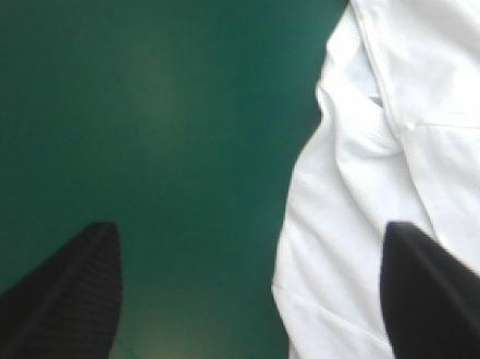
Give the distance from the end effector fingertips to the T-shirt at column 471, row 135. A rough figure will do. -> Approximately 0.30 metres.
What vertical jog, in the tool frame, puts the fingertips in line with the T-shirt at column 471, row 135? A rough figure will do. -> Down: 0.07 metres.
